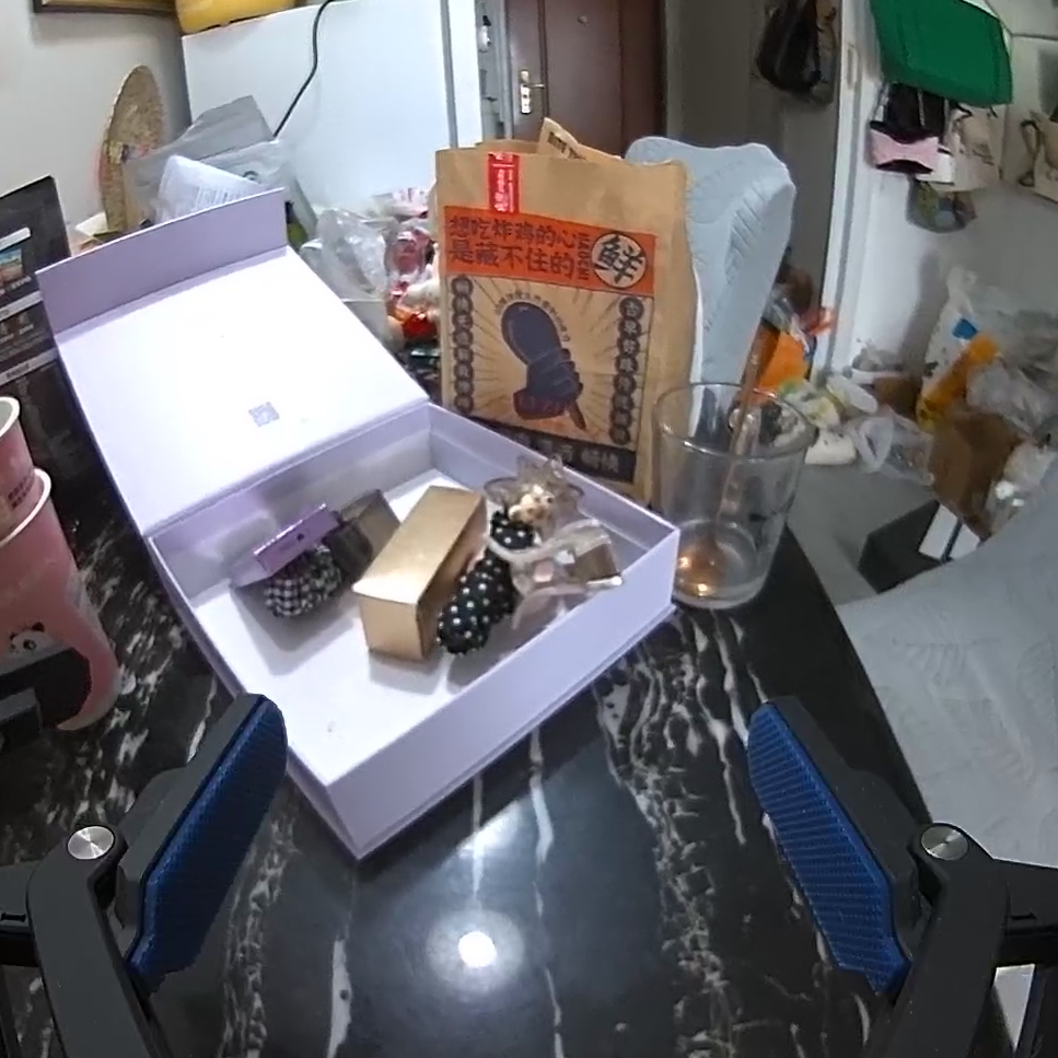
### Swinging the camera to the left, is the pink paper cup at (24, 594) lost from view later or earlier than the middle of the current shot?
later

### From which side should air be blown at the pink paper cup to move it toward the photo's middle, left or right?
left

